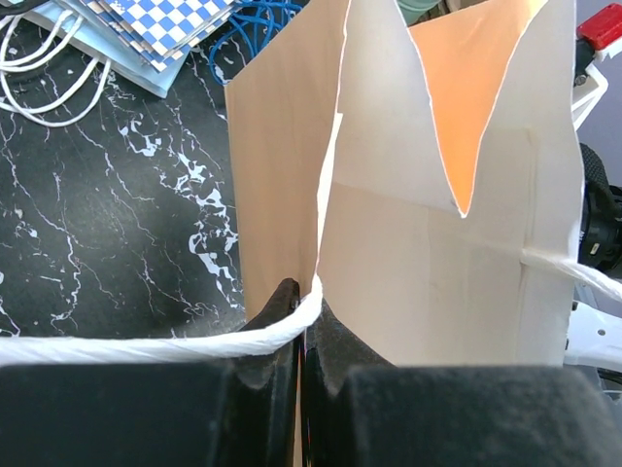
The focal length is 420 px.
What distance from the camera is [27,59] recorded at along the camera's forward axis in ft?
1.229

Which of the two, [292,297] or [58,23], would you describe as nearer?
[292,297]

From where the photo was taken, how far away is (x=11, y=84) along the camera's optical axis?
38.6cm

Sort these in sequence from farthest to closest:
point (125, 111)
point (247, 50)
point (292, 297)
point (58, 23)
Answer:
1. point (247, 50)
2. point (125, 111)
3. point (58, 23)
4. point (292, 297)

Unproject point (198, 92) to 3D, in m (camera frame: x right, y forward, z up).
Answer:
(-0.125, 0.466, 0.156)

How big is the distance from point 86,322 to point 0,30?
0.281 meters

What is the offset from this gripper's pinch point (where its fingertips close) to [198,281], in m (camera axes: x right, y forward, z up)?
(-0.116, 0.297, -0.032)

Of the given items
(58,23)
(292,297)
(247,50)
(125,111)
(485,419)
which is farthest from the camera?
(247,50)

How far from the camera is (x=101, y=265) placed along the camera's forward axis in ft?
1.332

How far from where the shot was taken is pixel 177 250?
1.441ft

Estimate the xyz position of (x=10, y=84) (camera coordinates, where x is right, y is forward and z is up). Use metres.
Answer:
(-0.281, 0.386, 0.139)

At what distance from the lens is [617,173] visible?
62.4 centimetres

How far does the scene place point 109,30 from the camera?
1.245ft

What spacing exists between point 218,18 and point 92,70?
13.4 cm

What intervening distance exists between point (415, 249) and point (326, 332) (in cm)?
9.8

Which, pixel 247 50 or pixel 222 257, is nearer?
pixel 222 257

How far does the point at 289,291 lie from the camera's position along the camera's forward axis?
5.03 inches

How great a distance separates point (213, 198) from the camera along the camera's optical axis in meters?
0.462

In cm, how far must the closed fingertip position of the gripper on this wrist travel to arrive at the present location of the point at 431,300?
6.9

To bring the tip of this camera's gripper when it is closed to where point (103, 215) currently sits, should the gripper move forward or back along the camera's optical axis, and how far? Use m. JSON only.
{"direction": "forward", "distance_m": 0.262}

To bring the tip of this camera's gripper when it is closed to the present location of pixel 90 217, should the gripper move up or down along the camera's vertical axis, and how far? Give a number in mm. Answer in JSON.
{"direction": "up", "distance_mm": 35}

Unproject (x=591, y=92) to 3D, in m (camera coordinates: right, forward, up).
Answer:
(0.140, 0.209, 0.070)

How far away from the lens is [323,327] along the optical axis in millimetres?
98

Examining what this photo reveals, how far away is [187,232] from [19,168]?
0.162 meters

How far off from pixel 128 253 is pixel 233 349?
0.381 meters

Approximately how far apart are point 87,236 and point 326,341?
15.11 inches

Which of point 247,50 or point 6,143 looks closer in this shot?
point 6,143
